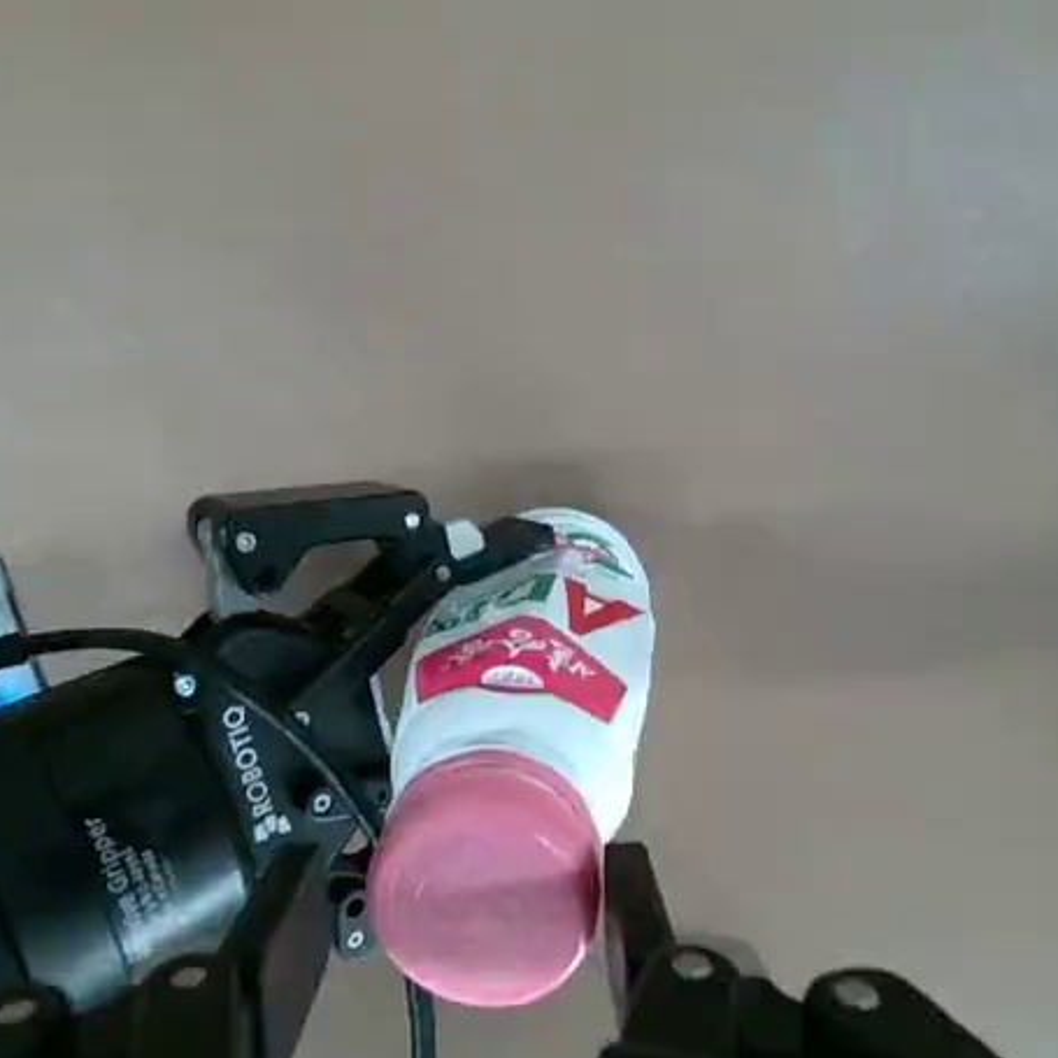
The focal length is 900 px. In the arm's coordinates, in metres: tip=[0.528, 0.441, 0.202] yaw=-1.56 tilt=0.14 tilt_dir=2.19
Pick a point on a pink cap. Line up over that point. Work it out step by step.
Pink cap: at (489, 880)
Where the gripper would land: (470, 877)
Gap right in the picture: about 0.004 m
Gap up in the picture: about 0.004 m
Picture right, in the arm's axes = (cos(yaw), sin(yaw)) = (cos(-1.56), sin(-1.56)) = (0.011, -1.000)
Picture up, in the arm's axes = (-sin(yaw), cos(yaw)) = (1.000, 0.011)
Move = gap right * picture right + gap up * picture up = 0.004 * (0.011, -1.000) + 0.004 * (1.000, 0.011) = (0.004, -0.004) m
Goal = tip + move = (0.528, 0.441) + (0.004, -0.004) = (0.532, 0.437) m
Length of the move = sqrt(0.004^2 + (-0.004)^2) = 0.006 m
Lined up before moving (within 0.02 m)? 0.006 < 0.02, so yes
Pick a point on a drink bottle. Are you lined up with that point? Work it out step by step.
Drink bottle: at (529, 661)
Where the gripper would land: (470, 877)
Gap right in the picture: about 0.005 m
Gap up in the picture: about 0.026 m
Picture right, in the arm's axes = (cos(yaw), sin(yaw)) = (cos(-1.56), sin(-1.56)) = (0.011, -1.000)
Picture up, in the arm's axes = (-sin(yaw), cos(yaw)) = (1.000, 0.011)
Move = gap right * picture right + gap up * picture up = 0.005 * (0.011, -1.000) + 0.026 * (1.000, 0.011) = (0.026, -0.005) m
Goal = tip + move = (0.528, 0.441) + (0.026, -0.005) = (0.554, 0.436) m
Length of the move = sqrt(0.026^2 + (-0.005)^2) = 0.026 m
Lined up (within 0.02 m)? 0.026 >= 0.02, so no
